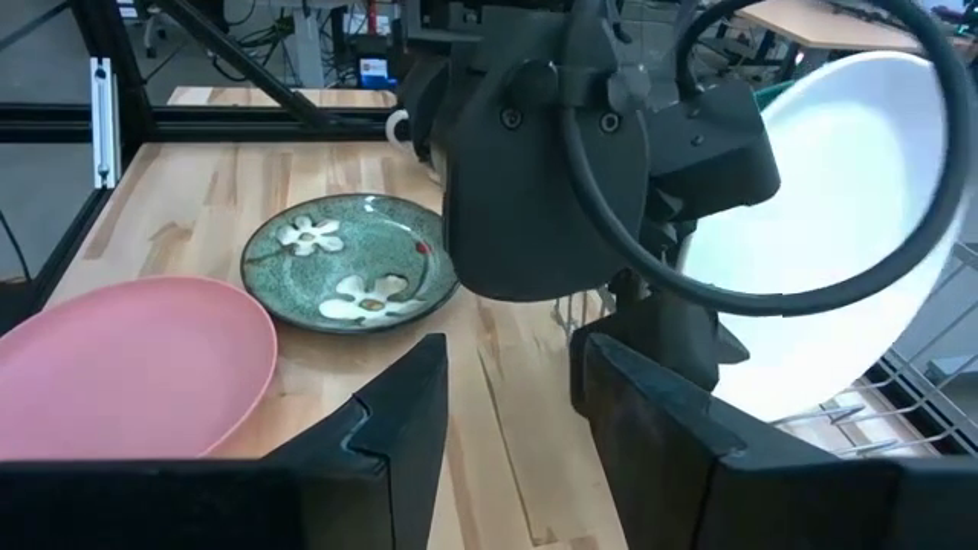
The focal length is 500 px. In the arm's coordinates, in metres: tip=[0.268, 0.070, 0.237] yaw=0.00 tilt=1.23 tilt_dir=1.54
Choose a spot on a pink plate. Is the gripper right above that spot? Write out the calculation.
Pink plate: pixel (138, 367)
Going straight down, the gripper lands: below the image
Error right in the image: about -0.261 m
Error up in the image: about 0.172 m
Image right, in the arm's axes = (cos(yaw), sin(yaw)) = (cos(0.00), sin(0.00)) = (1.000, 0.000)
Image up, in the arm's axes = (-sin(yaw), cos(yaw)) = (0.000, 1.000)
Move = error right * image right + error up * image up = -0.261 * (1.000, 0.000) + 0.172 * (0.000, 1.000) = (-0.261, 0.172) m
Goal = tip + move = (0.268, 0.070) + (-0.261, 0.172) = (0.007, 0.242) m
Length of the move = sqrt((-0.261)^2 + 0.172^2) = 0.313 m
Lined up (within 0.02 m)? 0.313 >= 0.02, so no
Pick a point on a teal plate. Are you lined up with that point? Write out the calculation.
Teal plate: pixel (347, 272)
Going straight down, the gripper lands: below the image
Error right in the image: about -0.128 m
Error up in the image: about 0.300 m
Image right, in the arm's axes = (cos(yaw), sin(yaw)) = (cos(0.00), sin(0.00)) = (1.000, 0.000)
Image up, in the arm's axes = (-sin(yaw), cos(yaw)) = (0.000, 1.000)
Move = error right * image right + error up * image up = -0.128 * (1.000, 0.000) + 0.300 * (0.000, 1.000) = (-0.128, 0.300) m
Goal = tip + move = (0.268, 0.070) + (-0.128, 0.300) = (0.140, 0.370) m
Length of the move = sqrt((-0.128)^2 + 0.300^2) = 0.326 m
Lined up (within 0.02 m)? 0.326 >= 0.02, so no
